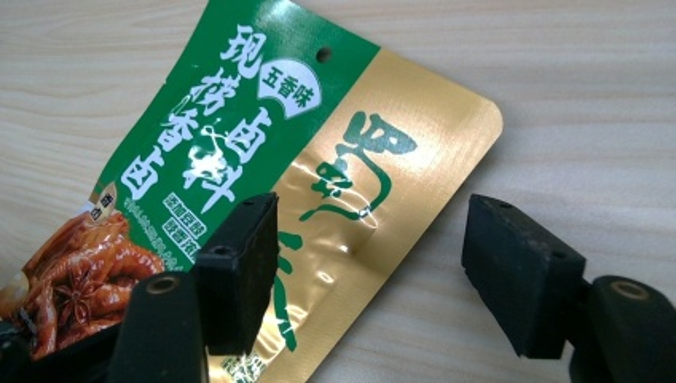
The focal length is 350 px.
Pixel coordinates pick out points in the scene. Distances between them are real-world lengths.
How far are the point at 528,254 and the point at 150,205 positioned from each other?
155 mm

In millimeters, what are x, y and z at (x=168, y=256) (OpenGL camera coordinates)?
(-73, -28, -148)

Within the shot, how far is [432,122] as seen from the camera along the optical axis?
12.6 centimetres

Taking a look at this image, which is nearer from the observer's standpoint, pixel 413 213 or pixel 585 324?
pixel 585 324

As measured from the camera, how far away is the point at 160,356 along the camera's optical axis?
0.162 feet

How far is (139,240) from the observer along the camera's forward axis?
0.512ft

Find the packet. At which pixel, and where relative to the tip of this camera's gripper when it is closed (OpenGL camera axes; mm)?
(263, 136), offset (-42, 31, -41)

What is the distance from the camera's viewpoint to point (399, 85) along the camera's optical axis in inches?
5.31

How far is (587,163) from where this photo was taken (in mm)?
111

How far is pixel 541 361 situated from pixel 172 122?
181mm

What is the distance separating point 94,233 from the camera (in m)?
0.17

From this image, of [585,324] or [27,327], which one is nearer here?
[585,324]

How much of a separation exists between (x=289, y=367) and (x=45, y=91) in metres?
0.26

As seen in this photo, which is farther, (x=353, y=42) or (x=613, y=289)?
(x=353, y=42)

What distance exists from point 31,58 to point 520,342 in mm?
365

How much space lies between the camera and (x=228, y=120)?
0.16 meters

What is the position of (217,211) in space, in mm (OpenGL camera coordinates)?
(-52, -8, -149)

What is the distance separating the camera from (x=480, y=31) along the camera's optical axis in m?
0.14
